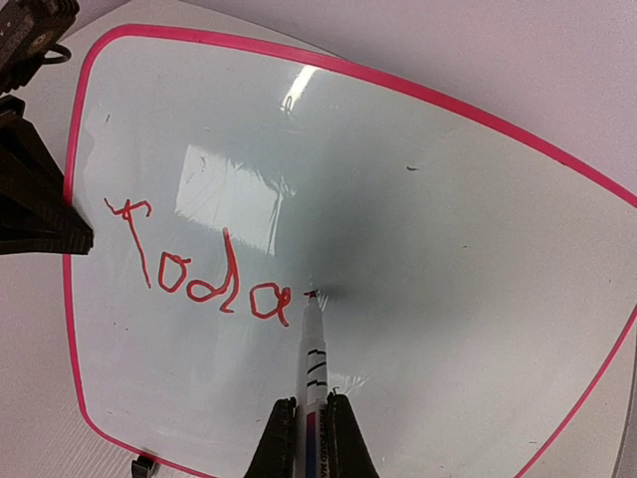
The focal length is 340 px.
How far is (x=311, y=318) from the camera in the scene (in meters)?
0.14

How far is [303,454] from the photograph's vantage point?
70 millimetres

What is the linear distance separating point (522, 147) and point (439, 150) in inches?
1.77

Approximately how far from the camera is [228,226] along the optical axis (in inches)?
6.32

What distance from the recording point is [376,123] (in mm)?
145

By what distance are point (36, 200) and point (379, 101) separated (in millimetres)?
177

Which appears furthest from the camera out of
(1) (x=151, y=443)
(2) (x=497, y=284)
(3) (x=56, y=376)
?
(3) (x=56, y=376)

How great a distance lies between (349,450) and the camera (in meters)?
0.07

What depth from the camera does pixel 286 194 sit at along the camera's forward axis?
0.16 meters

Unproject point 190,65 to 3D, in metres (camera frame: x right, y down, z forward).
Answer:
(-0.058, -0.082, 0.142)

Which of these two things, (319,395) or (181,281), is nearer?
(319,395)

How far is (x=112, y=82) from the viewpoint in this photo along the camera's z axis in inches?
5.69

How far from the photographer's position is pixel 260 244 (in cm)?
16.2

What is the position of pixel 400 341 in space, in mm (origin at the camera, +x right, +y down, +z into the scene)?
(47, 55, 171)

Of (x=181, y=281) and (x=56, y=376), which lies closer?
(x=181, y=281)

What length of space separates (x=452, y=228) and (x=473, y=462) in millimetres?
182

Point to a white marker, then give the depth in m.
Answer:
(316, 349), 0.116 m

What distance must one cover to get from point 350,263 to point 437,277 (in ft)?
0.14
